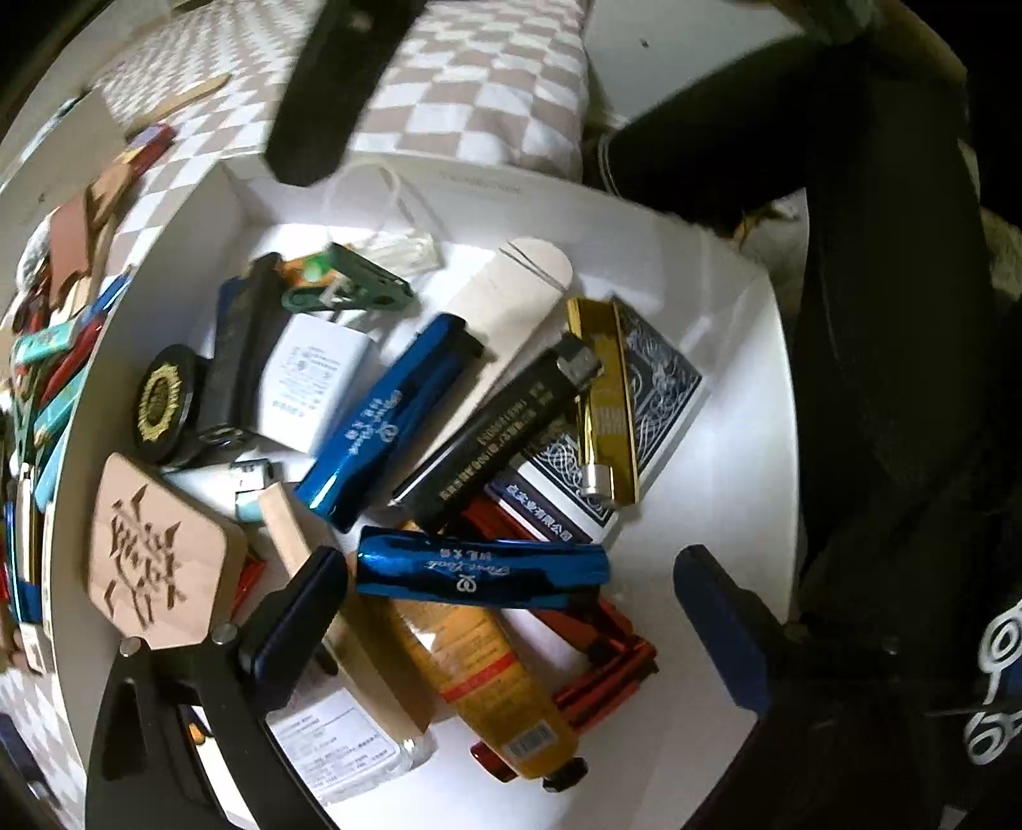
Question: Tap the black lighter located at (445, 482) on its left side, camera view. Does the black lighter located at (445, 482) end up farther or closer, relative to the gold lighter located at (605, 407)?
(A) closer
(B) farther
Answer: A

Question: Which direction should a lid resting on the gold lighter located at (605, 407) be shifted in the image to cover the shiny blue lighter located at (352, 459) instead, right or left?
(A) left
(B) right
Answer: A

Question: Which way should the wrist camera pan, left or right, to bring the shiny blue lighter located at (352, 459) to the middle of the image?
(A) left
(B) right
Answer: A

